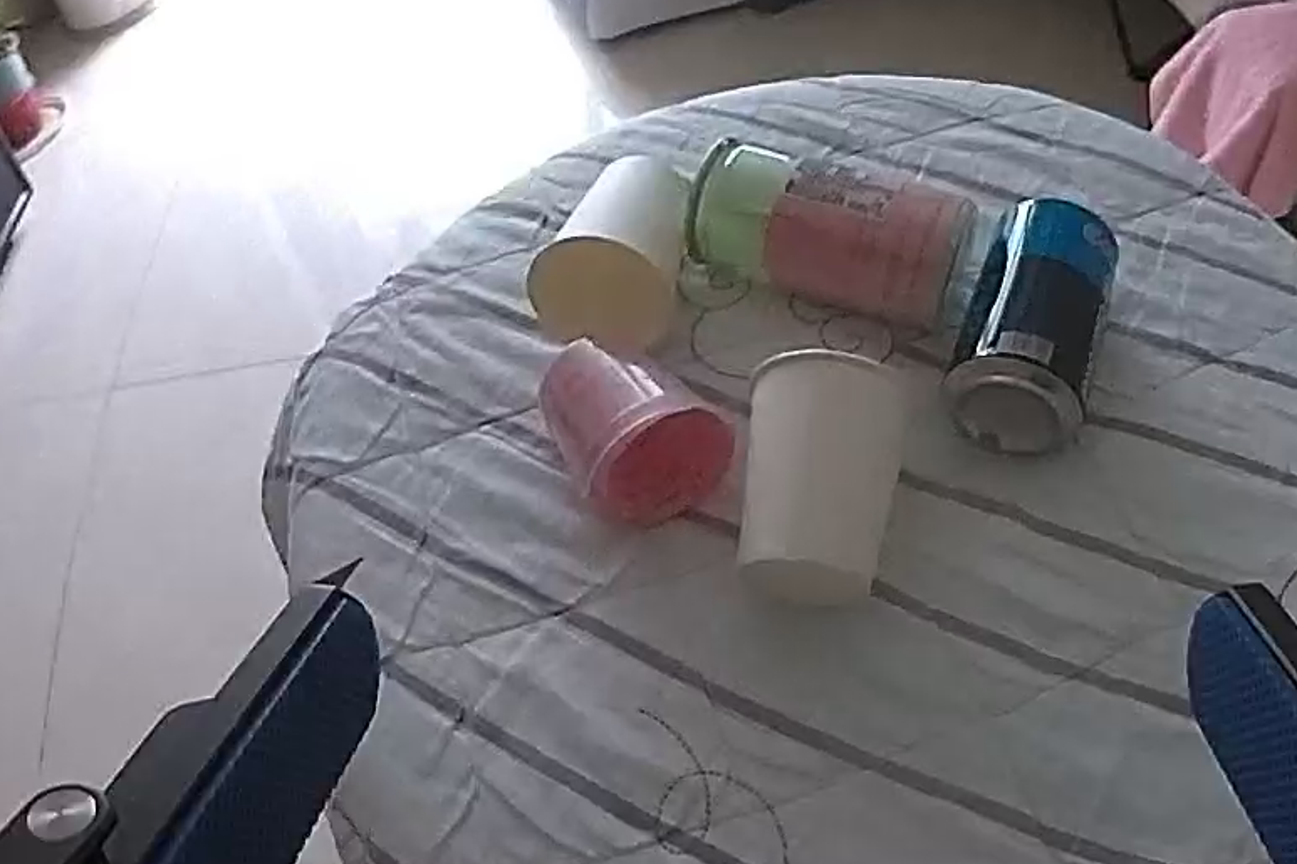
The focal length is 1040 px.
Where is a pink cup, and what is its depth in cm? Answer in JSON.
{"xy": [633, 433], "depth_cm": 39.5}
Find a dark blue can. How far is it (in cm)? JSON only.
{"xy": [1031, 324], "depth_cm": 43.1}
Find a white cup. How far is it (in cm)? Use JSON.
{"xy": [821, 475], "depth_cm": 38.7}
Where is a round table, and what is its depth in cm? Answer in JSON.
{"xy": [968, 811], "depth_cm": 34.2}
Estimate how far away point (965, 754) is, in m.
0.358
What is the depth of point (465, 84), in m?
1.887
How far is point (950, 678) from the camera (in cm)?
38.1
